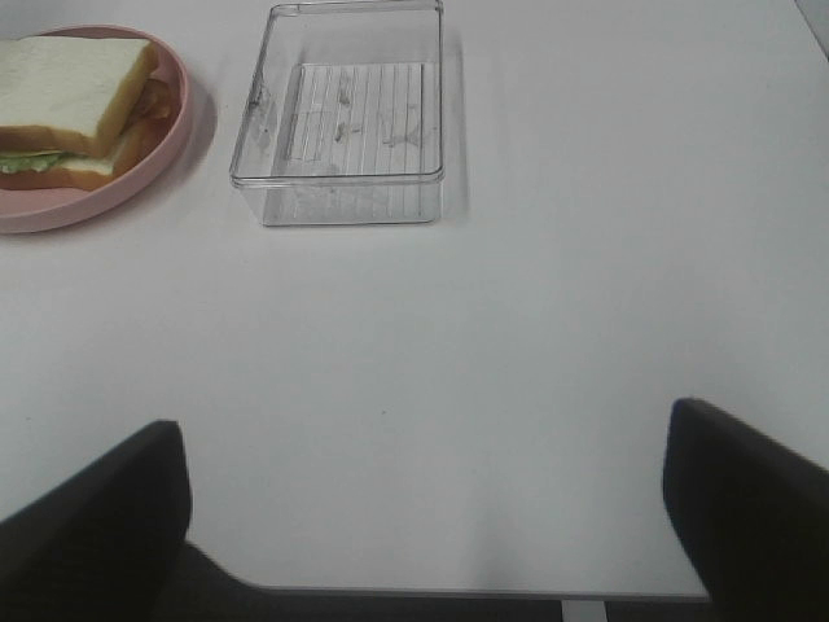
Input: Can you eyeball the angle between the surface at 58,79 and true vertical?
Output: 84 deg.
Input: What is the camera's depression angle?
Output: 58 deg.
